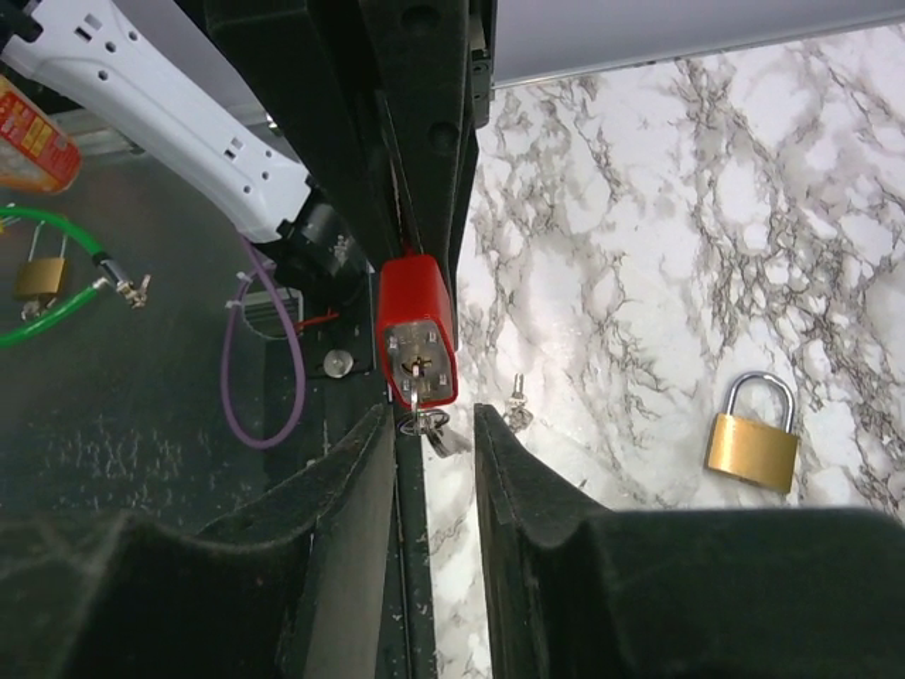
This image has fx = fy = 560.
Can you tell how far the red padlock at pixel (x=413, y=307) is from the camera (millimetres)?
145 millimetres.
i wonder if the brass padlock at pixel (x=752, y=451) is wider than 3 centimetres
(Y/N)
Y.
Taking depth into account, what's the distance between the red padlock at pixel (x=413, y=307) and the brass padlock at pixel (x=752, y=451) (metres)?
0.423 metres.
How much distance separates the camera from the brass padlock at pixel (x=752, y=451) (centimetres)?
46.3 centimetres.
